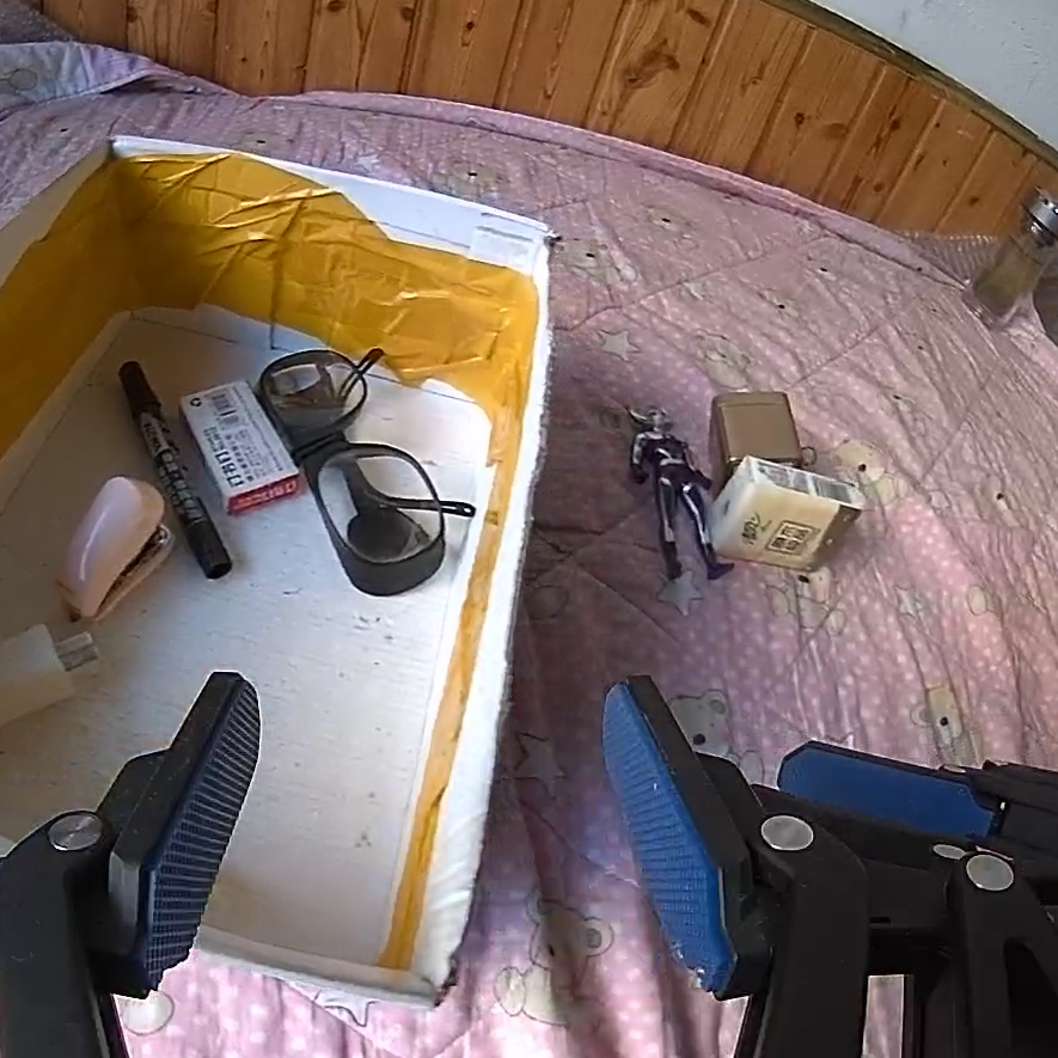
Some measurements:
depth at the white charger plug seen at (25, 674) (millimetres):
242
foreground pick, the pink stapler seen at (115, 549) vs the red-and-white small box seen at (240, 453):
pink stapler
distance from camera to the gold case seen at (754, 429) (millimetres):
377
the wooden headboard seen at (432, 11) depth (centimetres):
56
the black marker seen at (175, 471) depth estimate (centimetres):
33
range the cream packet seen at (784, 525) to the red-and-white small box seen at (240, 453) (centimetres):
28
